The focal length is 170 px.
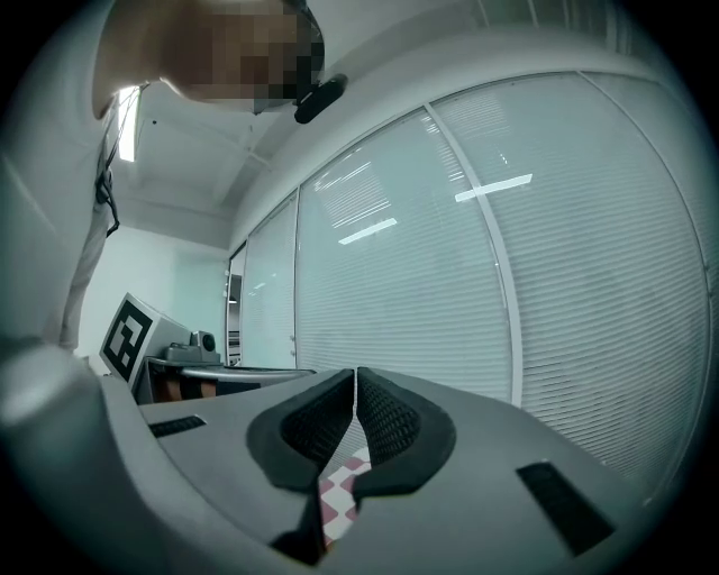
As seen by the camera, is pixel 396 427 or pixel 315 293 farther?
pixel 315 293

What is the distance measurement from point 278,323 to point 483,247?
1273 millimetres

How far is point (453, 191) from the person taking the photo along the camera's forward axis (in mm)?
568

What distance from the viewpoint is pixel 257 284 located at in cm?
145.7

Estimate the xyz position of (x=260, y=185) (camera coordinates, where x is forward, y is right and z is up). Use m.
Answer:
(1.926, -1.324, 1.314)

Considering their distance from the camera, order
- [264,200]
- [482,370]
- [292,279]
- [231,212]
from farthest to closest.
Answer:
[231,212] → [264,200] → [292,279] → [482,370]

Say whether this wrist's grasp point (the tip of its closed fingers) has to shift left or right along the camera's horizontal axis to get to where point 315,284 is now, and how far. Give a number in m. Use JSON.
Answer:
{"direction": "left", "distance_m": 0.240}

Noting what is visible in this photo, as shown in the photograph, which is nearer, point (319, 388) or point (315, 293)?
point (319, 388)

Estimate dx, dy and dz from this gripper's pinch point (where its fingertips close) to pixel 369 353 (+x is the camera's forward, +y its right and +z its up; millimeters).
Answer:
(593, 55, -251)

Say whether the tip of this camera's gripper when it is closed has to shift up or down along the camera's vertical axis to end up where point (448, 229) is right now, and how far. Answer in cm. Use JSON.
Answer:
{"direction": "up", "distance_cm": 25.1}

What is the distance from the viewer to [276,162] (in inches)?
67.78

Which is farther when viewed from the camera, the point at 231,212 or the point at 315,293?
the point at 231,212

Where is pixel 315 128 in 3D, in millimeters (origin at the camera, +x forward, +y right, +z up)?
(1323, -429, 1548)

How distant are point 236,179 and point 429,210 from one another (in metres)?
2.99

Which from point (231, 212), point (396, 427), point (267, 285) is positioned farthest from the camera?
point (231, 212)

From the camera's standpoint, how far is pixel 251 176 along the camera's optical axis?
7.036 ft

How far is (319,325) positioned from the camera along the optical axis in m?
0.89

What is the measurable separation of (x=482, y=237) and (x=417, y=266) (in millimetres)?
257

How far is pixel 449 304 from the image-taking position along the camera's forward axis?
0.54 meters

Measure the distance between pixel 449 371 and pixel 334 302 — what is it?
0.60m

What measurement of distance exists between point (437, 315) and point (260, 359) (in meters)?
1.44

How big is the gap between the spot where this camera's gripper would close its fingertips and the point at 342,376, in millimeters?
14

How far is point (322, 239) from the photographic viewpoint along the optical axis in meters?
0.97

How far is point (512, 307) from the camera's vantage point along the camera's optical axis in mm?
410

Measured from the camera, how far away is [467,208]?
53.1cm

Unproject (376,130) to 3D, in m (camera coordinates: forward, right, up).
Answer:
(0.838, 0.117, 0.942)

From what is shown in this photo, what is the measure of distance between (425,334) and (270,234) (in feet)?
5.02
